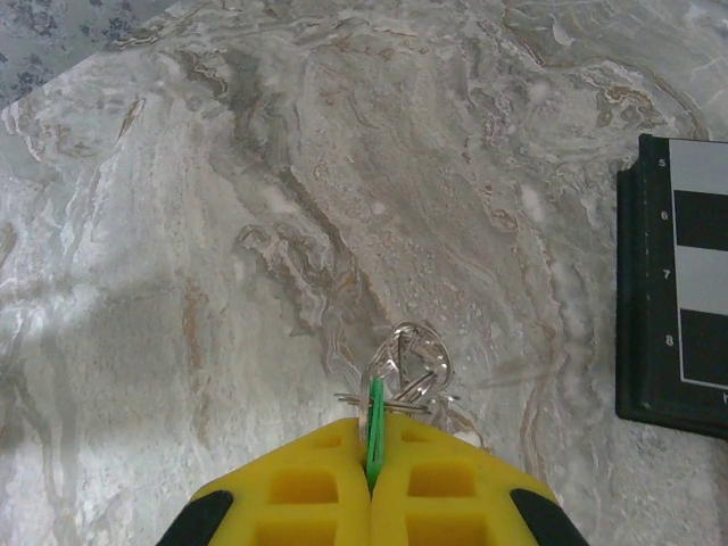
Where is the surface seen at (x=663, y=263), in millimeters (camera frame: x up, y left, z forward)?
(6, -174, 257)

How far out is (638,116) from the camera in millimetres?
347

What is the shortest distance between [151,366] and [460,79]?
0.34m

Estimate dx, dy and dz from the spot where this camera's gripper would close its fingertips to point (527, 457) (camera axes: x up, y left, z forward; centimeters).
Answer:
(-7.3, -9.4, 16.6)

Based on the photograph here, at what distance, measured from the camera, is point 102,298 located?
0.34 m

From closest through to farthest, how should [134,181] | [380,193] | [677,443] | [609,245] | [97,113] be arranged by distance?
[677,443] < [609,245] < [380,193] < [134,181] < [97,113]

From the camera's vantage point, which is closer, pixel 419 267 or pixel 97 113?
pixel 419 267

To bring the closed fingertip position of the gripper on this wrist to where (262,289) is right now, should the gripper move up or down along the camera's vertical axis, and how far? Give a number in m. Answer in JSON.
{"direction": "up", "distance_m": 0.024}

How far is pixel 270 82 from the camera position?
41.3 cm

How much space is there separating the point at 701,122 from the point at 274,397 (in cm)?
37.8

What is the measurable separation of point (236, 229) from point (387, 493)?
31.3 cm

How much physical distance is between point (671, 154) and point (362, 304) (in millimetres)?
224

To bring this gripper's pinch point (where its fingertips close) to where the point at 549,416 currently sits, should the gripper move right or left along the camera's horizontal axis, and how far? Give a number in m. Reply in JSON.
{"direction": "right", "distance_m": 0.110}

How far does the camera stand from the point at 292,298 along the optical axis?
320 mm

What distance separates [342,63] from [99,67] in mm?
257

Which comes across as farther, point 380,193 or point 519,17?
point 519,17

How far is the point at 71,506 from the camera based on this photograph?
0.28 meters

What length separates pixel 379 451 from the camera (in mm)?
75

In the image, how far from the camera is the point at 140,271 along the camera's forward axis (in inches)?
13.60

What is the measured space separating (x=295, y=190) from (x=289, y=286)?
0.274ft

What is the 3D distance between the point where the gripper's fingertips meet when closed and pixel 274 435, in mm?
210

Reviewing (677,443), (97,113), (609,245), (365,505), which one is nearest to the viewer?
(365,505)

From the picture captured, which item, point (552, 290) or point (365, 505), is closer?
point (365, 505)

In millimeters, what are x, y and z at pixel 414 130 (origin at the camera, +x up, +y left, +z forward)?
(119, -41, 369)

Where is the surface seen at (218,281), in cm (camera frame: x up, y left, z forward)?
(-0.6, 11.0, 33.3)

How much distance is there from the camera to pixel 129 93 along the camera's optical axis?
1.413 ft

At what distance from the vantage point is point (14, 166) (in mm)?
410
